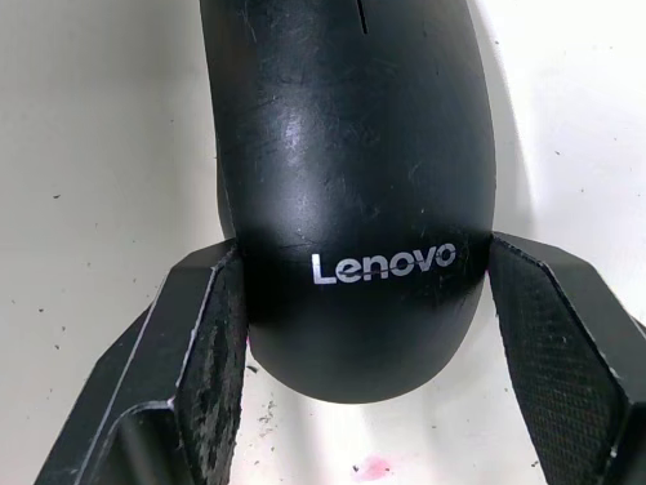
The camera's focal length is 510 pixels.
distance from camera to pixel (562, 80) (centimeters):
13.3
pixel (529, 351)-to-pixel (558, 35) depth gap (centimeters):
5.1
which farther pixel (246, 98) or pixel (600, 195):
pixel (600, 195)
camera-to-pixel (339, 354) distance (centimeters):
8.8
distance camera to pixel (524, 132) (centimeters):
13.1
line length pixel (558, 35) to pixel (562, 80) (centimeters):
1.3
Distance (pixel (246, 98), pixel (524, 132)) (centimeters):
7.8
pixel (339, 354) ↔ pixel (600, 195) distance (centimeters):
8.9
